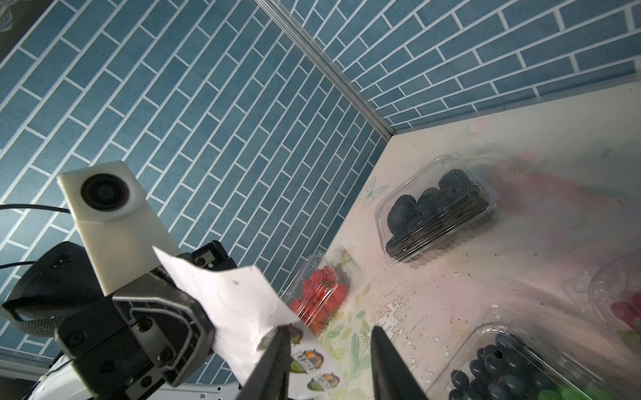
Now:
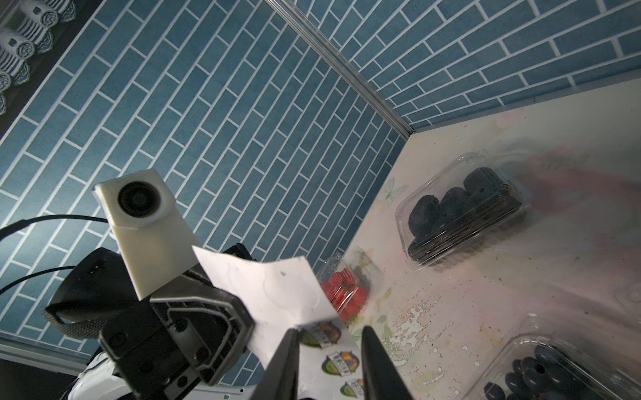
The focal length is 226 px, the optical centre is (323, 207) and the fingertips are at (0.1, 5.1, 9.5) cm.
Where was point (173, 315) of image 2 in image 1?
[136, 314]
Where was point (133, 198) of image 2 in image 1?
[98, 191]
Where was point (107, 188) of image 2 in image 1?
[68, 179]
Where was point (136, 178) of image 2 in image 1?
[102, 170]
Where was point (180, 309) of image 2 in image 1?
[142, 309]
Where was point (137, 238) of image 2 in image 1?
[102, 233]
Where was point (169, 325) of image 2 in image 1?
[132, 324]
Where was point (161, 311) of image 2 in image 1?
[124, 310]
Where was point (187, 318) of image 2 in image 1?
[152, 317]
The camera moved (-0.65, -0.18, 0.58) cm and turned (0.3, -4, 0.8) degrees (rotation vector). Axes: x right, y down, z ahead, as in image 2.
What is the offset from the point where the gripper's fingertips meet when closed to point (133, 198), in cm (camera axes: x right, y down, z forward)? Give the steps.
Same point in image 1: (98, 191)
Lens distortion: small
With the camera's turn undone = (98, 191) rotated by (-0.3, 4, -0.8) degrees = (127, 196)
Parallax in x = 127 - 133 = -6 px, too small to triangulate
Depth ≈ 15.6 cm
Right of the camera = (x - centre x) × depth / focal length = (133 - 323) × 15.6 / 226 = -13.1 cm
Down from the camera = (y - centre y) × depth / focal length = (198 - 207) × 15.6 / 226 = -0.6 cm
Offset = (right, down, depth) - fingertips = (-13.1, -0.6, 15.6) - (0.1, 5.1, 9.5) = (-13.2, -5.7, 6.1) cm
Between the fingers? no
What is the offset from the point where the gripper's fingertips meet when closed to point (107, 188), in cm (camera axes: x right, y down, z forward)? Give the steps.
Same point in image 1: (68, 179)
Lens distortion: small
With the camera's turn undone = (68, 179) rotated by (-0.3, 4, -0.8) degrees = (101, 185)
Parallax in x = 101 - 107 = -6 px, too small to triangulate
Depth ≈ 14.7 cm
Right of the camera = (x - centre x) × depth / focal length = (107 - 323) × 14.7 / 226 = -14.0 cm
Down from the camera = (y - centre y) × depth / focal length = (188 - 207) × 14.7 / 226 = -1.2 cm
Offset = (right, down, depth) - fingertips = (-14.0, -1.2, 14.7) - (0.1, 5.1, 9.5) = (-14.1, -6.3, 5.2) cm
Between the fingers? no
